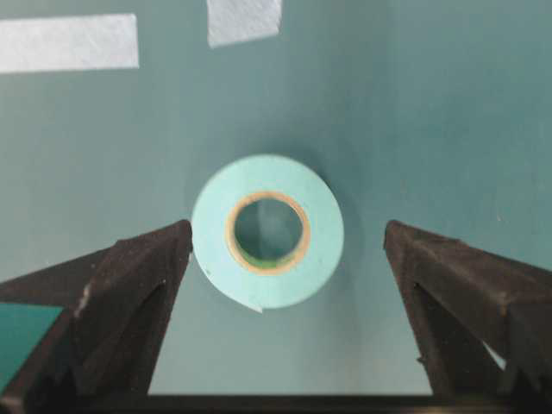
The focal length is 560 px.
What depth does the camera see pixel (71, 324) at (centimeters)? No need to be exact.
Around 8 centimeters.

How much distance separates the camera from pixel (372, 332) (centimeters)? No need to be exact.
It's about 21 centimeters away.

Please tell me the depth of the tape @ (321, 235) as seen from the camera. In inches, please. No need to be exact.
The tape @ (321, 235) sits about 8 inches away.

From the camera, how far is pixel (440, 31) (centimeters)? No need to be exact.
Roughly 19 centimeters from the viewpoint.

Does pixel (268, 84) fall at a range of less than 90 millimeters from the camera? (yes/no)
no

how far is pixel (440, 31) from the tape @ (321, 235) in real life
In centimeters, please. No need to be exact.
The distance is about 8 centimeters.

